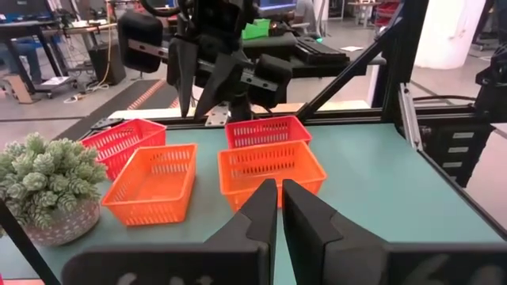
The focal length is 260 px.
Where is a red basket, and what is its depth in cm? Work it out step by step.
Position in the image: (282, 129)
Endpoints: (226, 134), (306, 129)
Apparent span = √((306 − 226)² + (134 − 129)²) = 80 px
Real span ≈ 16.0 cm
Distance = focal length × real span / apparent span = 260 × 16.0 / 80 = 52.0 cm
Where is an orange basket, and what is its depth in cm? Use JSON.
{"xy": [159, 175], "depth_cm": 47.7}
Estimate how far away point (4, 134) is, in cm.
250.0
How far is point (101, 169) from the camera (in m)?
0.368
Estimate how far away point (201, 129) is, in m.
0.628
